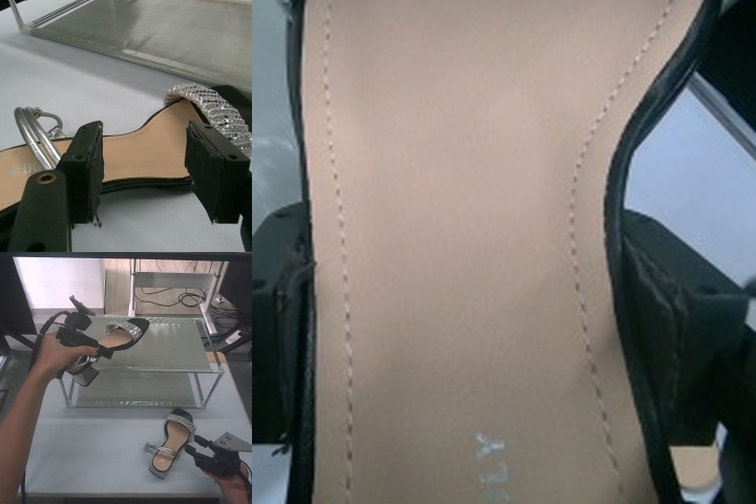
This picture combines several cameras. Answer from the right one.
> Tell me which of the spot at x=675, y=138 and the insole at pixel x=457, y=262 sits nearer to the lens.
I'd say the insole at pixel x=457, y=262.
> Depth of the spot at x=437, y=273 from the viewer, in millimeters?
84 millimeters.
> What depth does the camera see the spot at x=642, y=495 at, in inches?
About 3.0 inches.
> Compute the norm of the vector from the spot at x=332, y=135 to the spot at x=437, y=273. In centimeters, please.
Around 2.8 centimeters.
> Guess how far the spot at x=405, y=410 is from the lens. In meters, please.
0.077 meters, roughly.
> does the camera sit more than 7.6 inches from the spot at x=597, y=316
No.
